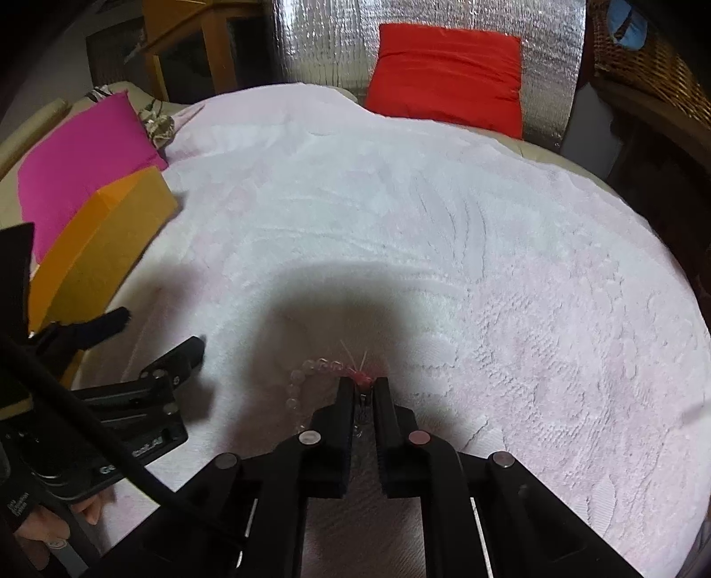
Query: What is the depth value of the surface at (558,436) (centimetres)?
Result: 11.2 centimetres.
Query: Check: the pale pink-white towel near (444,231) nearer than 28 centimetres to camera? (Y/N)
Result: Y.
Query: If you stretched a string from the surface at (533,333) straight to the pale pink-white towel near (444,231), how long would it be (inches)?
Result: 4.0 inches.
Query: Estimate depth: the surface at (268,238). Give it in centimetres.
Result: 20.4 centimetres.
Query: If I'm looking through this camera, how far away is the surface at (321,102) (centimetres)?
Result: 40.1 centimetres.
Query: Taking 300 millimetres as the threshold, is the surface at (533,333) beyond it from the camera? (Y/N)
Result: N.
